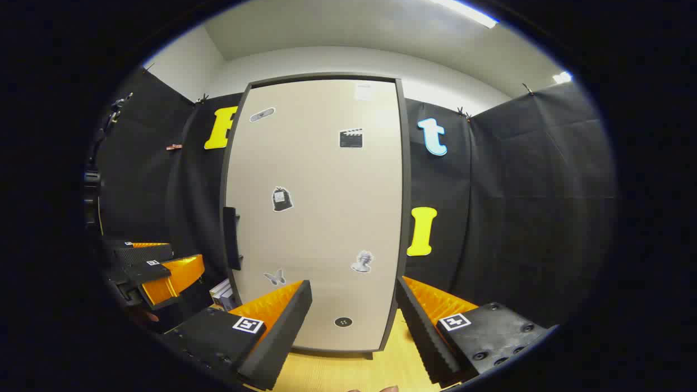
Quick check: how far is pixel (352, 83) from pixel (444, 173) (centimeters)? 83.1 cm.
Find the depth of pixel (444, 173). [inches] 36.8 in.
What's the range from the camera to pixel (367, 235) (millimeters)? 302 mm.
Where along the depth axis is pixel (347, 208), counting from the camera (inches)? 11.9 in.
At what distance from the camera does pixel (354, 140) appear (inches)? 12.1 in.
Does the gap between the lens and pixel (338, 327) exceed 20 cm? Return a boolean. True
